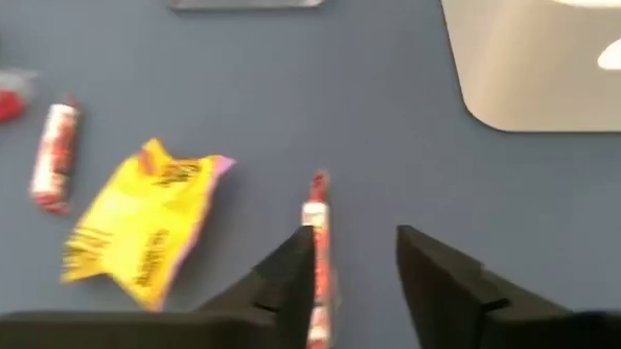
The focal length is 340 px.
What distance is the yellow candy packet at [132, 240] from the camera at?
14.5 centimeters
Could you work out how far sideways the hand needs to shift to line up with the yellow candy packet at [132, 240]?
Left by 9.3 centimeters
